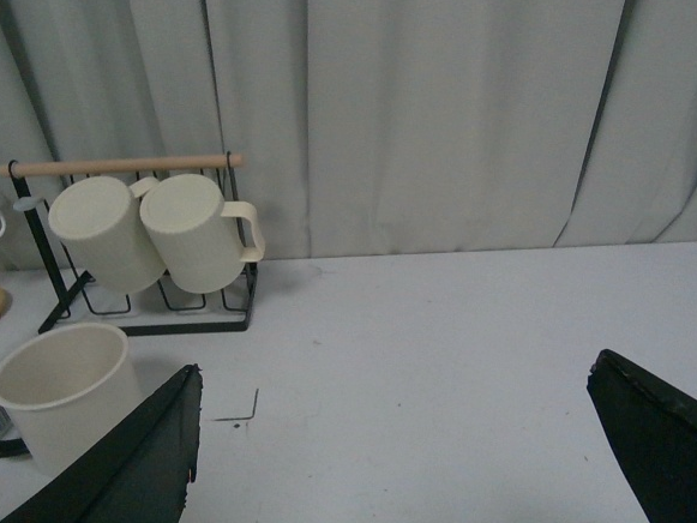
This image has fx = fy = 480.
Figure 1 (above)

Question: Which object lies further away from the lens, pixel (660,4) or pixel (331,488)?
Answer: pixel (660,4)

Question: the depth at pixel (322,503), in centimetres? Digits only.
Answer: 35.0

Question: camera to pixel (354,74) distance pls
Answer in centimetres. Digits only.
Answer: 49.9

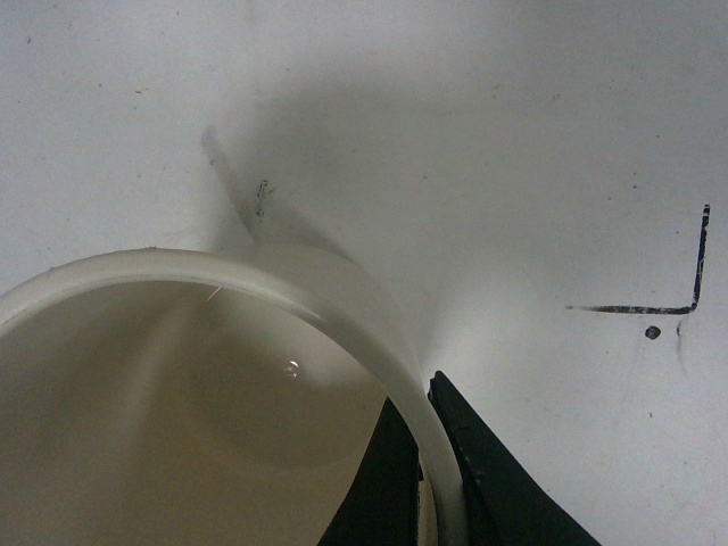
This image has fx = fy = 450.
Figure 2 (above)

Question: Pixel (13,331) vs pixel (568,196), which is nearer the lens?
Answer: pixel (13,331)

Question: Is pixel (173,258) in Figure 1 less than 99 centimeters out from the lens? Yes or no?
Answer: yes

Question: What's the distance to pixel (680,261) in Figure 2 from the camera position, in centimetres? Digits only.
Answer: 15.0

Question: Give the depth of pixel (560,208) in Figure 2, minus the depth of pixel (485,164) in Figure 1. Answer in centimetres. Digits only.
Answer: -42.7

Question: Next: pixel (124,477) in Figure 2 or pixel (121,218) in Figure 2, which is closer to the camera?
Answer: pixel (124,477) in Figure 2

